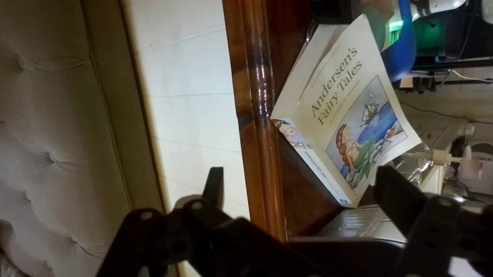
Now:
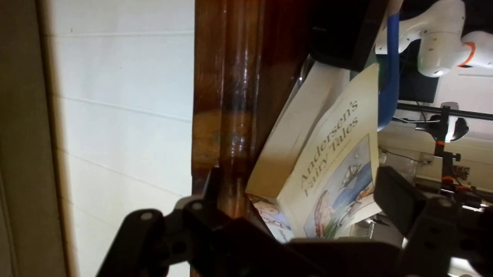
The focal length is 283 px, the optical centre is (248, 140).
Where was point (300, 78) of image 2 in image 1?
[307, 39]
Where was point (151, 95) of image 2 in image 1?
[209, 79]
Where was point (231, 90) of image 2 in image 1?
[252, 53]
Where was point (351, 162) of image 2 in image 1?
[366, 101]
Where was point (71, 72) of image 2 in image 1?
[154, 76]
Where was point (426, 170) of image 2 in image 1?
out of view
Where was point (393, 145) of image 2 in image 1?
[482, 113]
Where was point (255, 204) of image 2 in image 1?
[280, 128]
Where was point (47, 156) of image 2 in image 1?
[145, 142]
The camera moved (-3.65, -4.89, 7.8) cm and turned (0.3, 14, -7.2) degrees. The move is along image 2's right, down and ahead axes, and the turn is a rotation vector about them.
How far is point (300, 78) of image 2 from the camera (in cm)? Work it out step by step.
In image 1: (307, 39)
Lens distortion: small
With the camera's turn undone = (307, 39) rotated by (-0.3, -14, 7.2) degrees = (249, 47)
Disparity in x = 249 − 300 = -51 px
Pixels from centre = 249 − 248 = 1 px
Depth = (focal length × move right − pixels from centre × move ahead) ÷ disparity = (283 × (-3.65) − 1 × 7.8) ÷ (-51) = (-1032.95 − 7.8) ÷ (-51) = -1040.75 ÷ (-51) = 20.4 cm
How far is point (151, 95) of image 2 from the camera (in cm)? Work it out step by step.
In image 1: (209, 79)
Lens distortion: small
With the camera's turn undone = (209, 79) rotated by (-0.3, -14, 7.2) degrees = (144, 68)
Disparity in y = 68 − 95 = -27 px
Pixels from centre = 68 − 140 = -72 px
Depth = (focal length × move down − pixels from centre × move ahead) ÷ disparity = (283 × (-4.89) − (-72) × 7.8) ÷ (-27) = (-1383.87 − (-561.6)) ÷ (-27) = -822.27 ÷ (-27) = 30.5 cm
